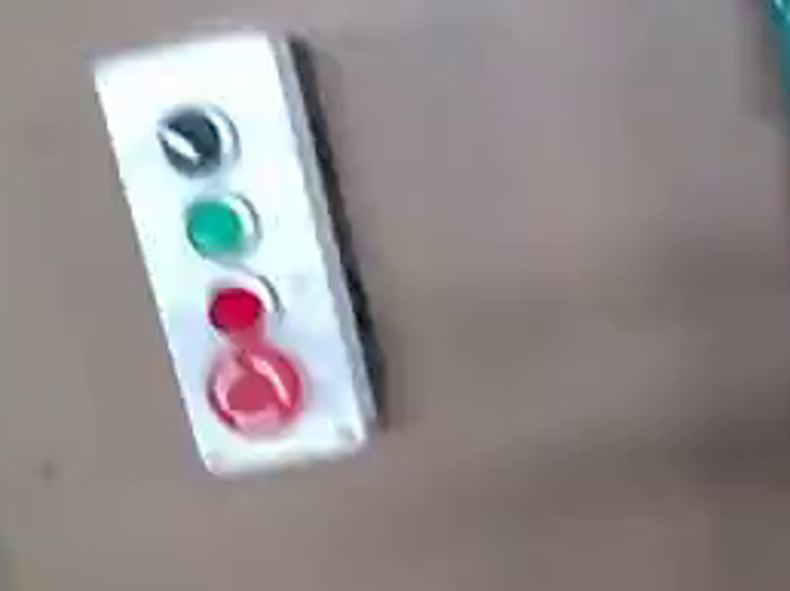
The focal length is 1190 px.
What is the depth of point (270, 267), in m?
0.471
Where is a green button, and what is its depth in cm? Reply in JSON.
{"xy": [212, 225], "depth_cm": 46.0}
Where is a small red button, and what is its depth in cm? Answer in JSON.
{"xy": [255, 381], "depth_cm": 47.2}
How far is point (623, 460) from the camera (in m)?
0.563
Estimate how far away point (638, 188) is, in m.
0.525
